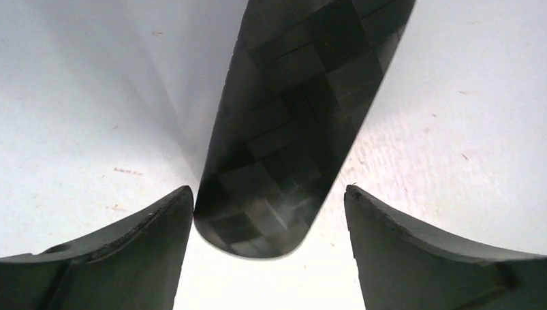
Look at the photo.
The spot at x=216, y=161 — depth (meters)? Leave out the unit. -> 0.13
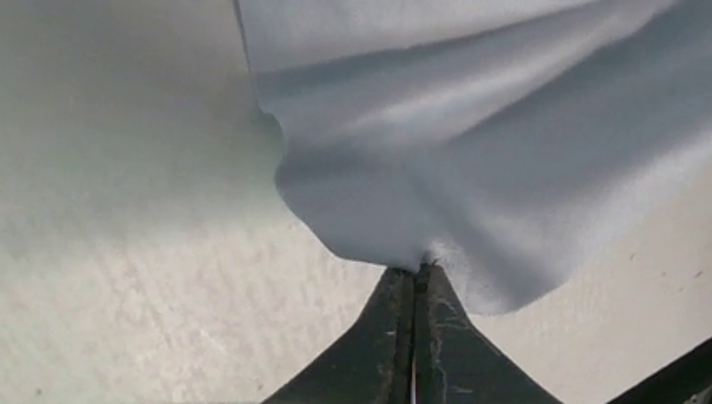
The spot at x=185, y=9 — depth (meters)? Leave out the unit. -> 0.12
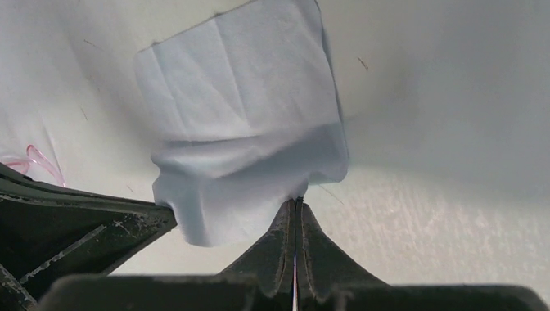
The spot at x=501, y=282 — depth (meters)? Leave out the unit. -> 0.13
